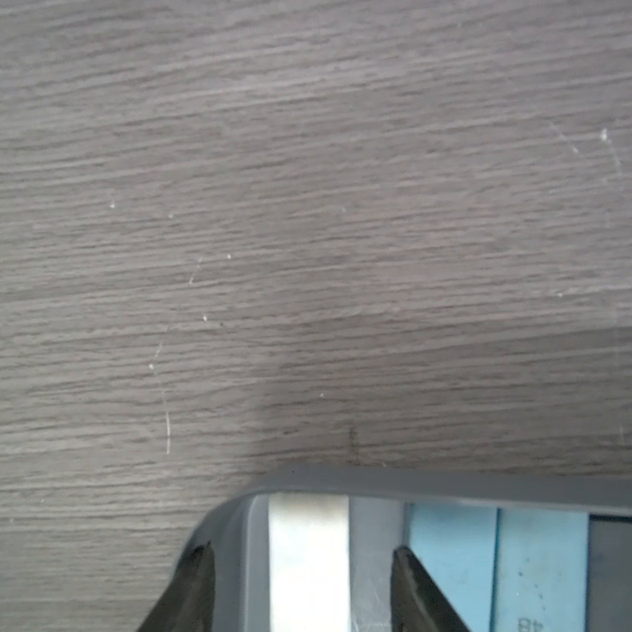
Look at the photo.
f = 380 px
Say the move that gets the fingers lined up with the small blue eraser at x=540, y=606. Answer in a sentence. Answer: You'd go 6.6 cm to the right and 2.5 cm down.
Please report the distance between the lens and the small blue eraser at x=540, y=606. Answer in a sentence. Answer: The small blue eraser at x=540, y=606 sits about 11.1 cm away.
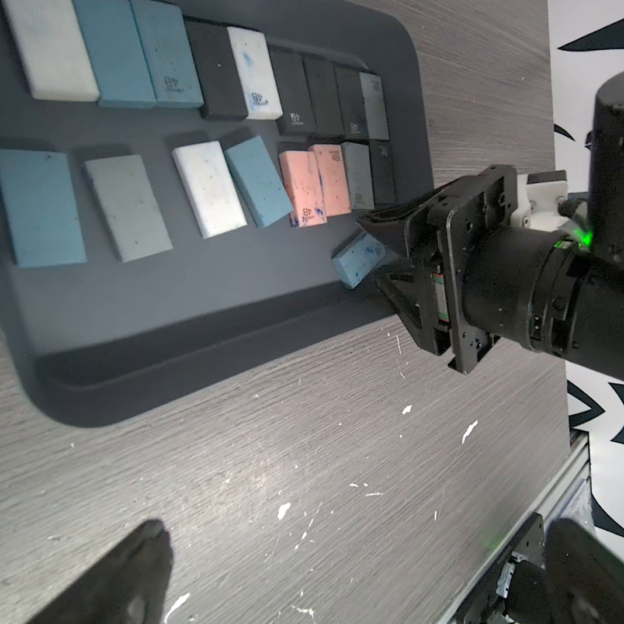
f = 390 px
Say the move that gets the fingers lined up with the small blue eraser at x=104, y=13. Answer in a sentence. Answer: You'd go 11.3 cm to the left and 12.6 cm up.
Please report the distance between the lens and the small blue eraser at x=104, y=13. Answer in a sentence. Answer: The small blue eraser at x=104, y=13 sits about 17.9 cm away.
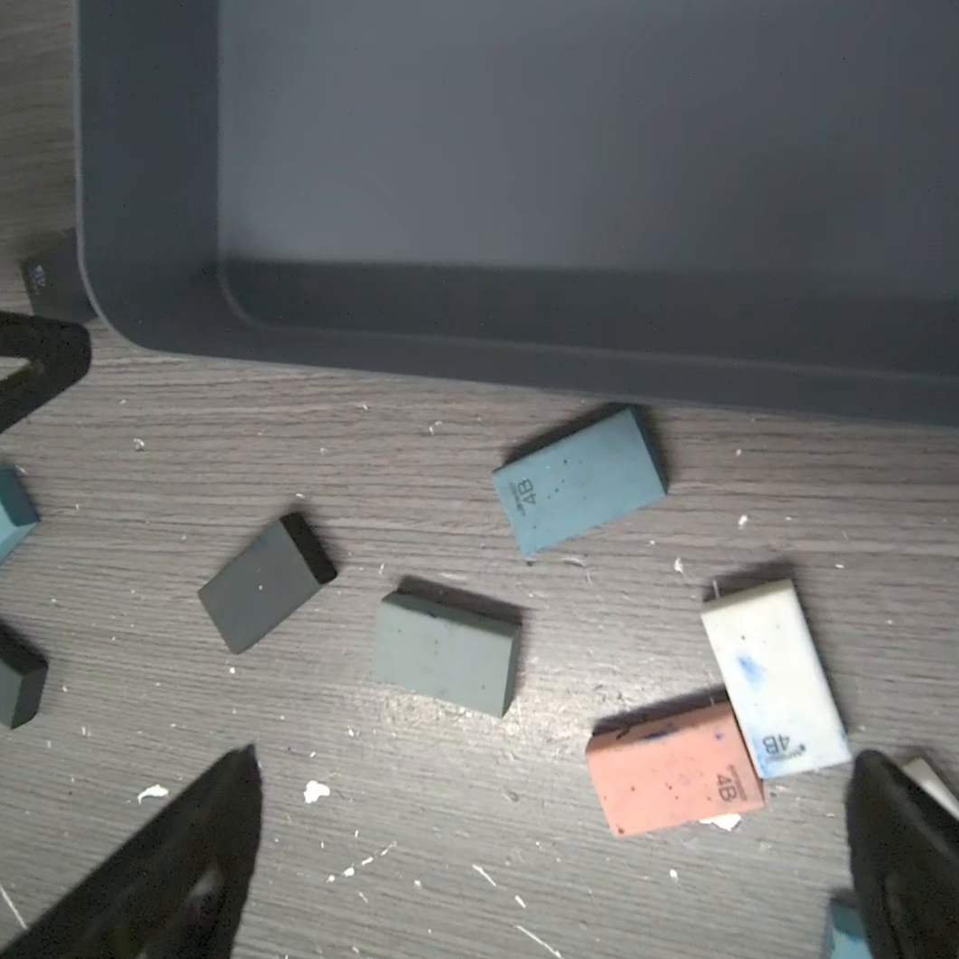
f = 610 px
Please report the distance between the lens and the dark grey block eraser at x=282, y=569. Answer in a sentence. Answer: The dark grey block eraser at x=282, y=569 sits about 20.2 cm away.
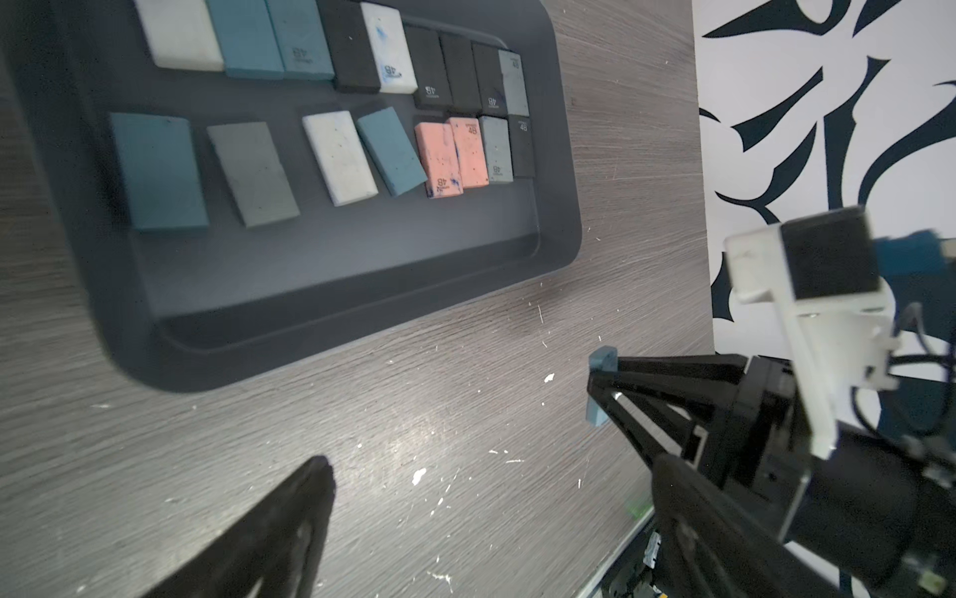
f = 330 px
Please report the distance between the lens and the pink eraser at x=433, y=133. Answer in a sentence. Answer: The pink eraser at x=433, y=133 sits about 22.1 cm away.
